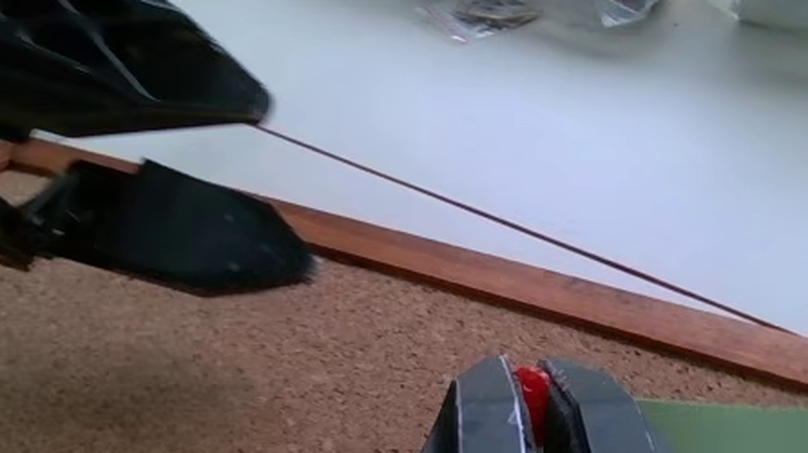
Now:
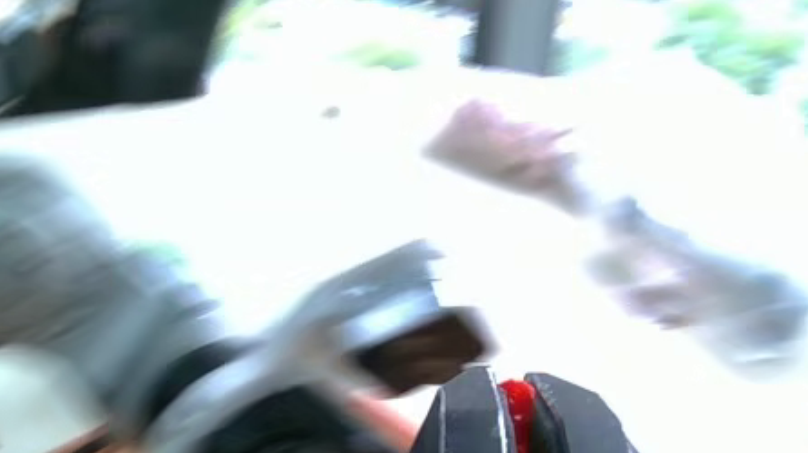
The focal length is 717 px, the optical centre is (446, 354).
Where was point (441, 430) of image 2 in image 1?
on the gripper
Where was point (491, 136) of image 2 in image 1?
out of view
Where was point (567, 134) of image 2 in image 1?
out of view
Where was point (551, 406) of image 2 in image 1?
on the gripper
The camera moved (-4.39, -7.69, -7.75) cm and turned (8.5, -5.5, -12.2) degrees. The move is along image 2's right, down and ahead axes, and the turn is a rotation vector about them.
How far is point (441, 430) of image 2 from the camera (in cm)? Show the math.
In image 1: it moves with the camera, so can't triangulate
Depth by eye ≈ 7.8 cm
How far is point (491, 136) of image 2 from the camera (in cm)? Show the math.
In image 1: out of view, so can't triangulate
Depth by eye ≈ 63.1 cm
